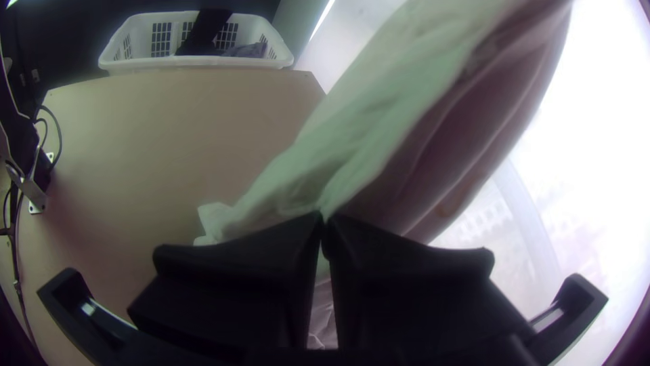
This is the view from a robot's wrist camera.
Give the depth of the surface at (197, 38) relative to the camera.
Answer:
Approx. 26.7 inches
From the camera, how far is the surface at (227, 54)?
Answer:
Approx. 27.5 inches
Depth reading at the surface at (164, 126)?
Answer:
Approx. 13.5 inches
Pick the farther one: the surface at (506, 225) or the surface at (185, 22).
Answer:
The surface at (185, 22)
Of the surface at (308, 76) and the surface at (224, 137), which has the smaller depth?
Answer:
The surface at (224, 137)
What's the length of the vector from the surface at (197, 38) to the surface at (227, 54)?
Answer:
Approx. 6.0 inches
